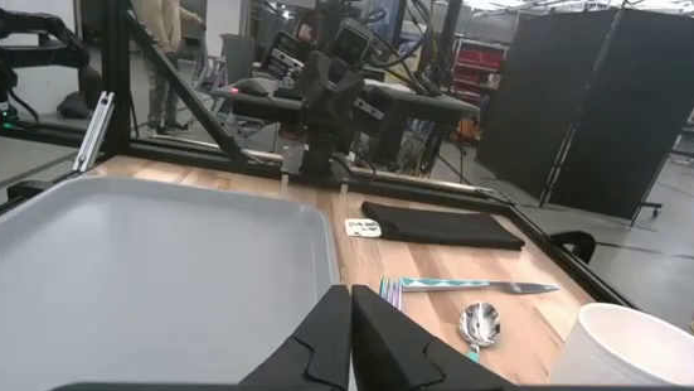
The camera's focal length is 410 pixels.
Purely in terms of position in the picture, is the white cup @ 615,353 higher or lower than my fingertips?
lower
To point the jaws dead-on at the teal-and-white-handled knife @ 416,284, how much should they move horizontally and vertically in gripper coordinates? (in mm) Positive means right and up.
+111, -168
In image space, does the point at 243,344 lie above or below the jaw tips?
below
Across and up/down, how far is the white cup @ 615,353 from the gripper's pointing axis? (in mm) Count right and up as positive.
+183, -108
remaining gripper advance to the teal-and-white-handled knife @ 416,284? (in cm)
32.0
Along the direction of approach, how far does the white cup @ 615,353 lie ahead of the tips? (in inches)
4.6
